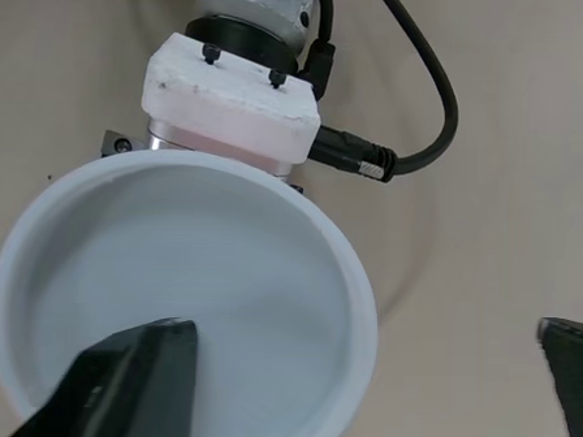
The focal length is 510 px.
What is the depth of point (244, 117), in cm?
11.2
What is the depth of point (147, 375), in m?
0.071
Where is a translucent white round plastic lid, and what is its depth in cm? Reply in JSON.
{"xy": [142, 237], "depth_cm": 9.7}
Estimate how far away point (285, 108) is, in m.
0.118
